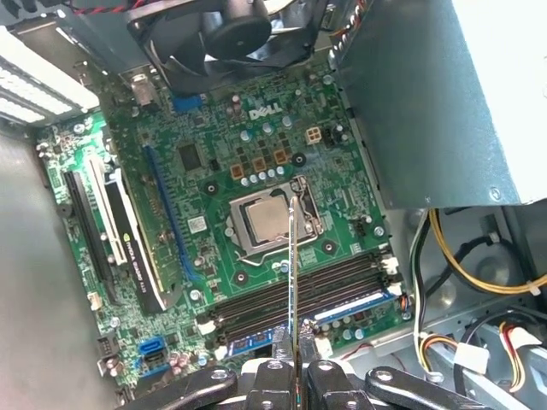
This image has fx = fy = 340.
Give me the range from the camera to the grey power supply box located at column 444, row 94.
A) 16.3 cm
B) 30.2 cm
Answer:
A
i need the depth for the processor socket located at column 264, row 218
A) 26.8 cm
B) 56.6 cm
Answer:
A
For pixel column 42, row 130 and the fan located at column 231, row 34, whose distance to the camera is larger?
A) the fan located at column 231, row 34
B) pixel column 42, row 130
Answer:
B
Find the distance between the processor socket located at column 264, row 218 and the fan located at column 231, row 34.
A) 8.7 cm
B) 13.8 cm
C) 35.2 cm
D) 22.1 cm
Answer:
B
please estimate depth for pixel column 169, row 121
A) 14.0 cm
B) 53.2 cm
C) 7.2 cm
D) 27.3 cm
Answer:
D
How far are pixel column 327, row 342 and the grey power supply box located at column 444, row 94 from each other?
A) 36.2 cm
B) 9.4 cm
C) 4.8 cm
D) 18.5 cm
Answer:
D
